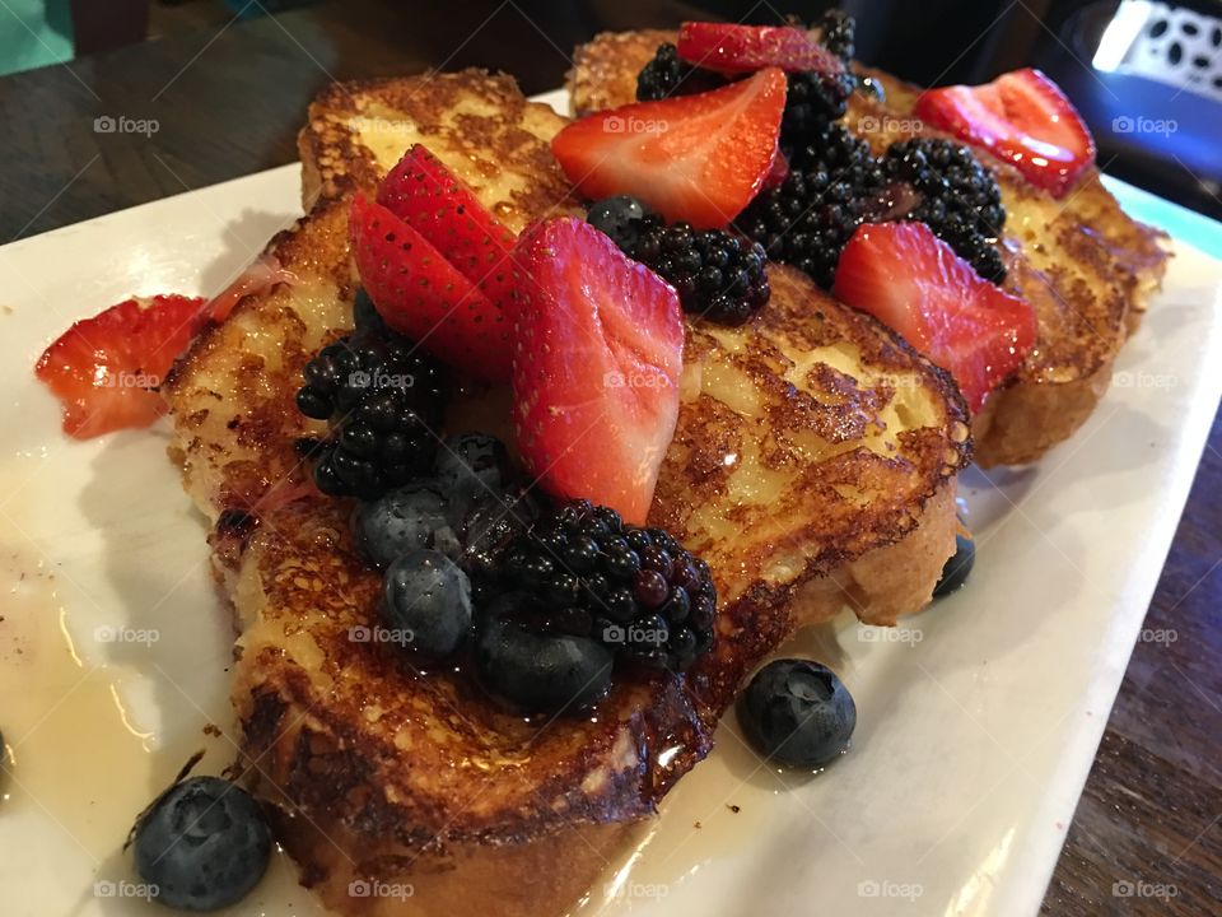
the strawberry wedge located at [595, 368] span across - 21 millimeters.
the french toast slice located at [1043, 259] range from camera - 267 millimeters.
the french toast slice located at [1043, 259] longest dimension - 112 millimeters.
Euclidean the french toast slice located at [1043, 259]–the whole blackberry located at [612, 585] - 139 millimeters.
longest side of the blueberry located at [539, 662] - 17 millimeters.
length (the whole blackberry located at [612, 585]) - 26 millimeters.
